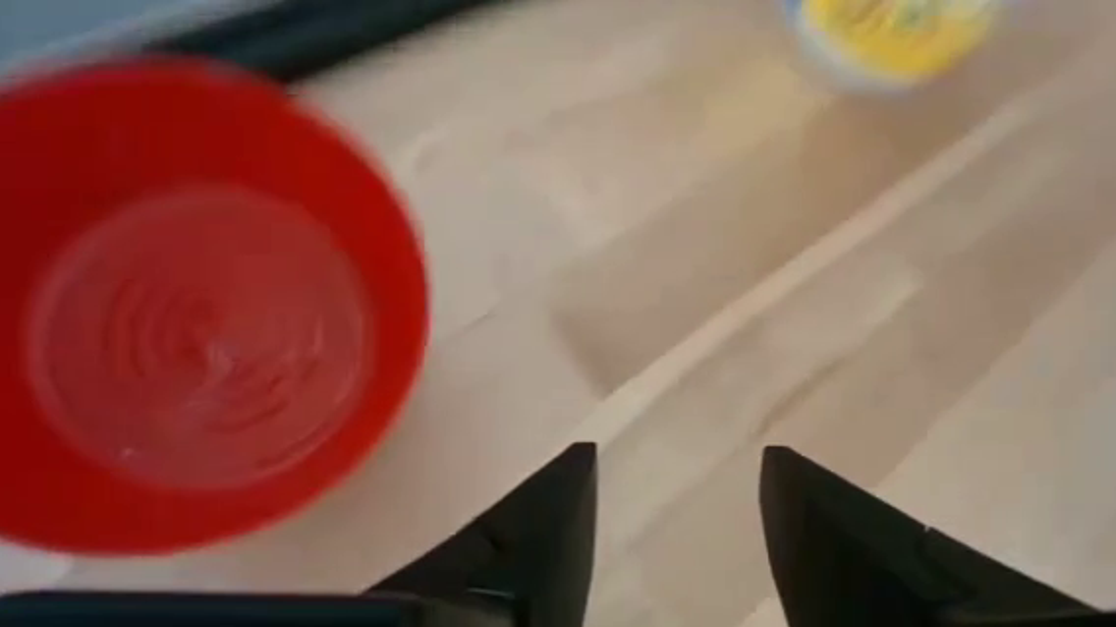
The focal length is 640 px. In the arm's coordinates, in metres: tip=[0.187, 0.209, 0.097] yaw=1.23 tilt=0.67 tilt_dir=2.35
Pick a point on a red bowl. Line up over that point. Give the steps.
Red bowl: at (205, 272)
Where the gripper would land: (544, 494)
Gap right in the picture ≈ -0.107 m
Gap up in the picture ≈ 0.064 m
Picture right, in the arm's axes = (cos(yaw), sin(yaw)) = (cos(1.23), sin(1.23)) = (0.334, 0.942)
Picture up, in the arm's axes = (-sin(yaw), cos(yaw)) = (-0.942, 0.334)
Move = gap right · picture right + gap up · picture up = -0.107 · (0.334, 0.942) + 0.064 · (-0.942, 0.334) = (-0.096, -0.079) m
New position = tip + move = (0.187, 0.209) + (-0.096, -0.079) = (0.091, 0.130) m
Distance to move = √((-0.096)² + (-0.079)²) = 0.124 m
Lined up to begin with (within 0.02 m)? 0.124 ≥ 0.02, so no
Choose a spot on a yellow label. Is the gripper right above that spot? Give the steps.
Yellow label: at (902, 38)
Where the gripper would land: (544, 494)
Gap right in the picture ≈ 0.138 m
Gap up in the picture ≈ 0.185 m
Picture right, in the arm's axes = (cos(yaw), sin(yaw)) = (cos(1.23), sin(1.23)) = (0.334, 0.942)
Picture up, in the arm's axes = (-sin(yaw), cos(yaw)) = (-0.942, 0.334)
Move = gap right · picture right + gap up · picture up = 0.138 · (0.334, 0.942) + 0.185 · (-0.942, 0.334) = (-0.128, 0.192) m
New position = tip + move = (0.187, 0.209) + (-0.128, 0.192) = (0.059, 0.401) m
Distance to move = √((-0.128)² + 0.192²) = 0.231 m
Lined up (within 0.02 m)? 0.231 ≥ 0.02, so no
